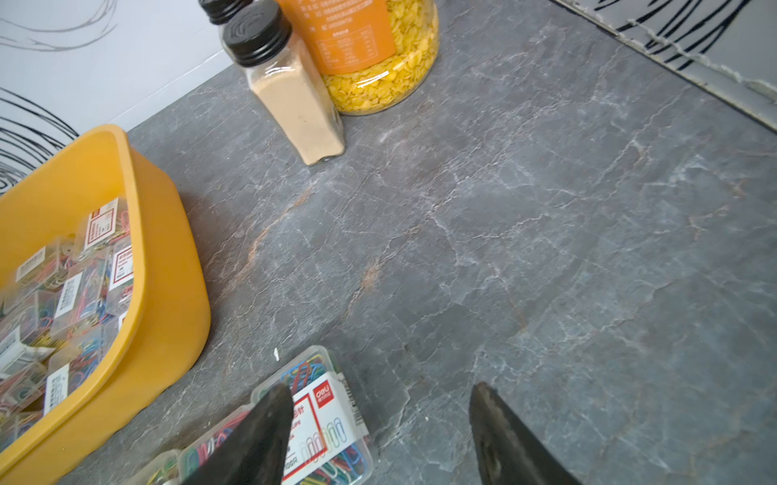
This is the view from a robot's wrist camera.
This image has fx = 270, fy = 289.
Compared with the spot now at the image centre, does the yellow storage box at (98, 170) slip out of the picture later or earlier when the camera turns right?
earlier
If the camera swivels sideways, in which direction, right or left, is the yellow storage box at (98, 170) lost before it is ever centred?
right
